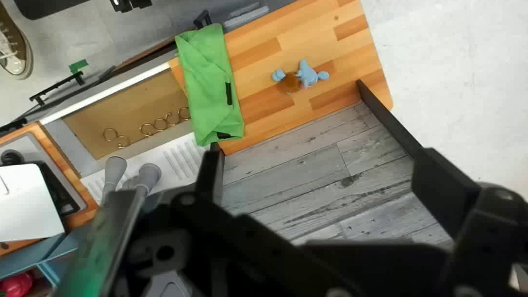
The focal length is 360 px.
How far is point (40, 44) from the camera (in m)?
1.296
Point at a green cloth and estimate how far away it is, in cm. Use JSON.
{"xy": [207, 83], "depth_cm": 72.3}
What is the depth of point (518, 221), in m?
0.100
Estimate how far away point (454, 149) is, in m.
1.432
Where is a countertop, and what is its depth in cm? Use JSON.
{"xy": [310, 40], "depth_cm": 70.5}
